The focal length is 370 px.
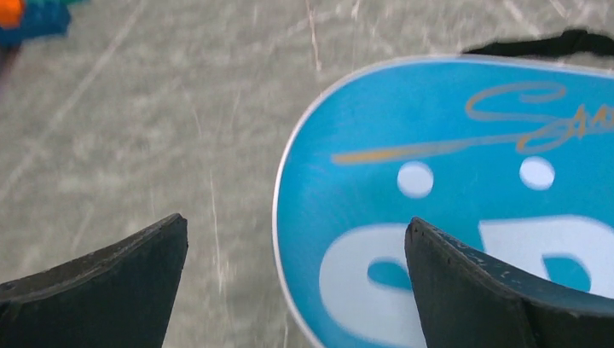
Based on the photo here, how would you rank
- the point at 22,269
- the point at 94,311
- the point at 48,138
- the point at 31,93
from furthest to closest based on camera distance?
the point at 31,93 → the point at 48,138 → the point at 22,269 → the point at 94,311

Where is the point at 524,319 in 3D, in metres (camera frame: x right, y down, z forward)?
(0.039, 0.026, 0.065)

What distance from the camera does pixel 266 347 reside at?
20.1cm

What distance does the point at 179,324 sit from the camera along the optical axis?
0.211 metres

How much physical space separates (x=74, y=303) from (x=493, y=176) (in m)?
0.210

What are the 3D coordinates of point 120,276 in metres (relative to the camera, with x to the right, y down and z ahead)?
(-0.049, 0.027, 0.096)

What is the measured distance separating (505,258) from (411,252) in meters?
0.082

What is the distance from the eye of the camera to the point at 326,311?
18.2cm

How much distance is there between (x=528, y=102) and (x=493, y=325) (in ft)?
0.688

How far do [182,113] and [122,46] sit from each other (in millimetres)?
114

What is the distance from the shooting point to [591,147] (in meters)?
0.218

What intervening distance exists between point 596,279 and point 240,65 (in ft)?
0.944

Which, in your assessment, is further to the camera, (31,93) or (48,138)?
(31,93)

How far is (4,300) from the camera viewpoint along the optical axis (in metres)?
0.063

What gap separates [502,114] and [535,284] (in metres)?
0.181

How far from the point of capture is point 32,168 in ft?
0.915

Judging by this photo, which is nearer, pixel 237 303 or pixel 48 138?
pixel 237 303

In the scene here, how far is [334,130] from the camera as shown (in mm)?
239

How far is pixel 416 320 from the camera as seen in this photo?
17.7cm

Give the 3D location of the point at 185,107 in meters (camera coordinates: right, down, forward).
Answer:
(-0.098, -0.054, 0.300)

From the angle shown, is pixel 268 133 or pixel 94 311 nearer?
pixel 94 311

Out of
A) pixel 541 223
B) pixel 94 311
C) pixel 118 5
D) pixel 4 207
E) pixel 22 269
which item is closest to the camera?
pixel 94 311

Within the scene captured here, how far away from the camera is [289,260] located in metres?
0.198
